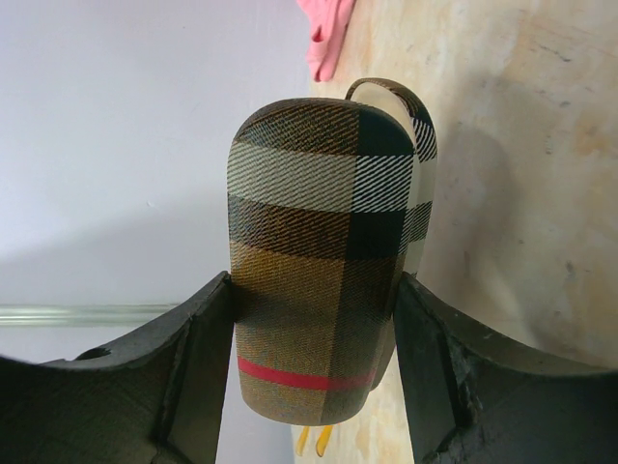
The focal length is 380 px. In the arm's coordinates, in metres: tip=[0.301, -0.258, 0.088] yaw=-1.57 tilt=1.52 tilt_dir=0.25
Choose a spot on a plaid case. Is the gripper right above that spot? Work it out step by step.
Plaid case: pixel (321, 168)
Going straight down, the gripper lands at: (477, 291)
Error right in the picture ≈ 0.054 m (measured in the arm's xy plane; from this camera angle, the point appears left of the landing spot)
Error up in the picture ≈ 0.015 m
Picture right, in the arm's axes = (cos(yaw), sin(yaw)) = (cos(-1.57), sin(-1.57)) = (0.001, -1.000)
Picture up, in the arm's axes = (-sin(yaw), cos(yaw)) = (1.000, 0.001)
Move = error right × picture right + error up × picture up = 0.054 × (0.001, -1.000) + 0.015 × (1.000, 0.001) = (0.015, -0.054) m
New position = tip + move = (0.301, -0.258) + (0.015, -0.054) = (0.316, -0.312) m
Length of the move = √(0.015² + (-0.054)²) = 0.056 m
Lined up (within 0.02 m)? 0.056 ≥ 0.02, so no
